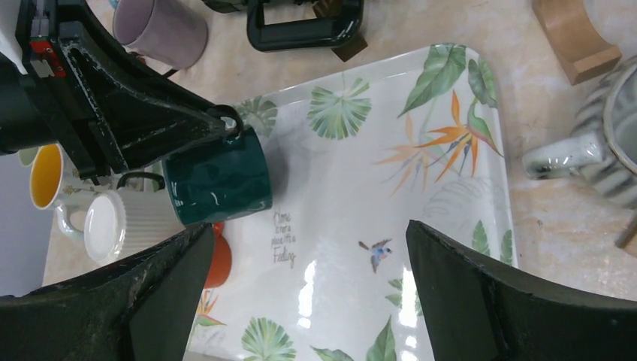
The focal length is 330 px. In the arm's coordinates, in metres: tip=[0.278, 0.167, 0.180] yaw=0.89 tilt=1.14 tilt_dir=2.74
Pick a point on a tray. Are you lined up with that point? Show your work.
Tray: at (458, 188)
Where the gripper would land if lowered straight down: (404, 237)
Error right in the image ≈ 0.047 m
Error up in the image ≈ 0.039 m
Image right, in the arm's axes = (cos(yaw), sin(yaw)) = (cos(0.89), sin(0.89)) = (0.629, 0.777)
Image up, in the arm's axes = (-sin(yaw), cos(yaw)) = (-0.777, 0.629)
Move = error right × image right + error up × image up = 0.047 × (0.629, 0.777) + 0.039 × (-0.777, 0.629) = (-0.001, 0.061) m
Target = tip + move = (0.278, 0.167) + (-0.001, 0.061) = (0.277, 0.228) m
Length of the move = √((-0.001)² + 0.061²) = 0.061 m
Lined up (within 0.02 m)? 0.061 ≥ 0.02, so no
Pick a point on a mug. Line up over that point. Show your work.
Mug: at (218, 184)
Where the gripper would land if lowered straight down: (404, 237)
Error right in the image ≈ -0.133 m
Error up in the image ≈ 0.042 m
Image right, in the arm's axes = (cos(yaw), sin(yaw)) = (cos(0.89), sin(0.89)) = (0.629, 0.777)
Image up, in the arm's axes = (-sin(yaw), cos(yaw)) = (-0.777, 0.629)
Move = error right × image right + error up × image up = -0.133 × (0.629, 0.777) + 0.042 × (-0.777, 0.629) = (-0.116, -0.077) m
Target = tip + move = (0.278, 0.167) + (-0.116, -0.077) = (0.162, 0.090) m
Length of the move = √((-0.116)² + (-0.077)²) = 0.139 m
Lined up to begin with (within 0.02 m)? 0.139 ≥ 0.02, so no
